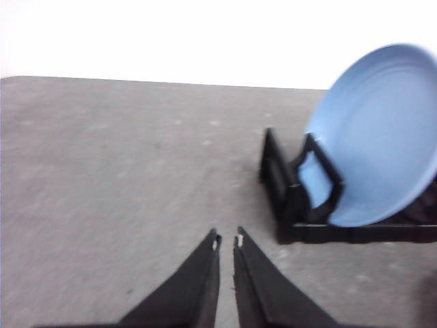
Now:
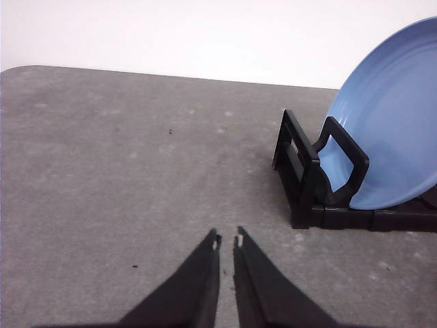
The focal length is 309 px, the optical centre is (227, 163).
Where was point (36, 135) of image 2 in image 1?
[25, 156]
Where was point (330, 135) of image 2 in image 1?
[310, 151]
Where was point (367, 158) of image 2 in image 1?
[343, 179]
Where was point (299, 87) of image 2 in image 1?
[283, 90]
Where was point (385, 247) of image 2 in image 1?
[362, 258]
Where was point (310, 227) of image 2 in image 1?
[294, 242]
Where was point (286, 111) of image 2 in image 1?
[269, 129]
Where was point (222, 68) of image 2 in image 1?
[206, 74]
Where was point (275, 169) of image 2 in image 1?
[260, 182]
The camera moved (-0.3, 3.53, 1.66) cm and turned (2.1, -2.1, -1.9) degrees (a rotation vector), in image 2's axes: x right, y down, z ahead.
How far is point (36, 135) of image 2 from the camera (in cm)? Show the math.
In image 1: (25, 156)
Lens distortion: small
With the camera's turn undone = (25, 156) rotated by (-2.1, 2.1, 1.9) degrees = (41, 161)
Parallax in y = 161 − 135 = 26 px
Pixels from centre = 161 − 163 = -2 px
Depth = (focal length × move down − pixels from centre × move ahead) ÷ parallax = (309 × 3.53 − (-2) × 1.66) ÷ 26 = (1090.77 − (-3.32)) ÷ 26 = 1094.09 ÷ 26 = 42.1 cm
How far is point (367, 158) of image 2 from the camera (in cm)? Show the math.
In image 1: (343, 179)
Lens distortion: small
With the camera's turn undone = (343, 179) rotated by (-2.1, 2.1, 1.9) degrees = (356, 195)
Parallax in y = 195 − 158 = 37 px
Pixels from centre = 195 − 163 = 32 px
Depth = (focal length × move down − pixels from centre × move ahead) ÷ parallax = (309 × 3.53 − 32 × 1.66) ÷ 37 = (1090.77 − 53.12) ÷ 37 = 1037.65 ÷ 37 = 28.0 cm
